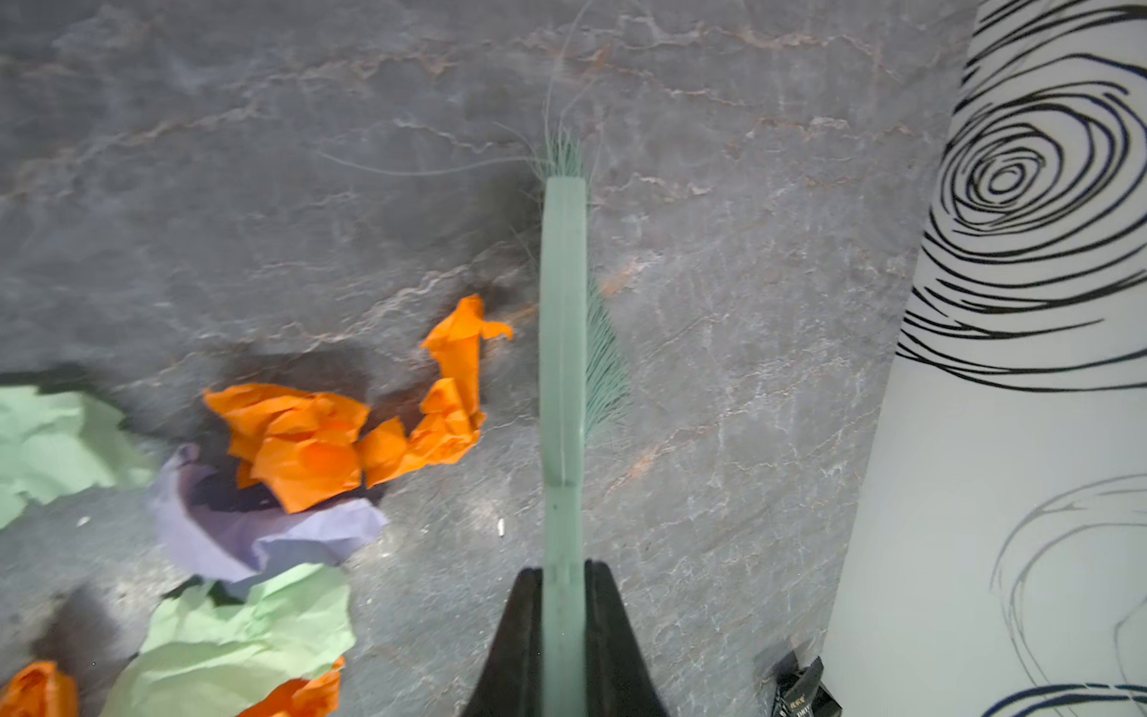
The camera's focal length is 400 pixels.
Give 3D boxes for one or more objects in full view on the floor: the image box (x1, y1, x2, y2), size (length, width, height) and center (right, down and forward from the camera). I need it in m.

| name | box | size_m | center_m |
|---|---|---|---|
| crumpled purple paper | [149, 444, 387, 583] | [0.068, 0.034, 0.026] | [-0.104, 0.053, 0.136] |
| crumpled orange paper | [204, 295, 513, 513] | [0.099, 0.049, 0.024] | [-0.070, 0.016, 0.146] |

